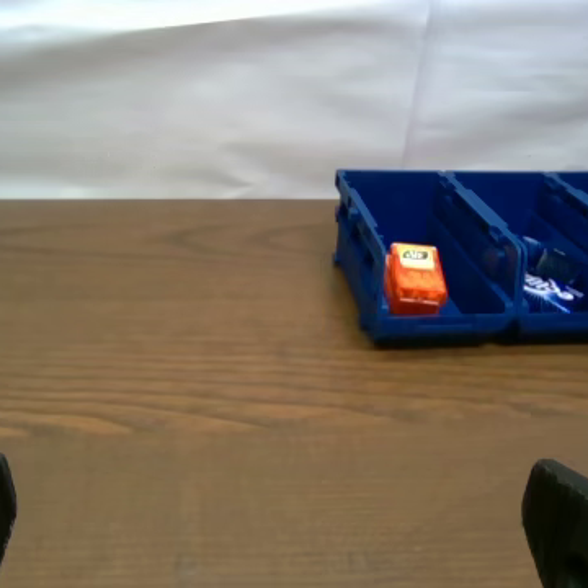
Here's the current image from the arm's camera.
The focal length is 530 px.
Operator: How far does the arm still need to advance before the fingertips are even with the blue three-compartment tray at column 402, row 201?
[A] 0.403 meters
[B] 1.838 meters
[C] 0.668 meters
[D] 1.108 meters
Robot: A
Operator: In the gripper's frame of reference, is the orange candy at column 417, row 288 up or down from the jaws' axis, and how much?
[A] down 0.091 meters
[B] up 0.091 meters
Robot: A
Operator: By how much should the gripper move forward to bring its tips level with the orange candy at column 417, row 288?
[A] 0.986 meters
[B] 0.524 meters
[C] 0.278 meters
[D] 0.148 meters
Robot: C
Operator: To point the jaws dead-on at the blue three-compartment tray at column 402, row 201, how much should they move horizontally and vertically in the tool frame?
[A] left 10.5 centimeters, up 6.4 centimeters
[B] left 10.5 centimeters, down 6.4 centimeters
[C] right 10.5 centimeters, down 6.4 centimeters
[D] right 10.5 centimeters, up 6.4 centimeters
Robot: C
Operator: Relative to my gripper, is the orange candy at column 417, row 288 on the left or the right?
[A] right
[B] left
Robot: A
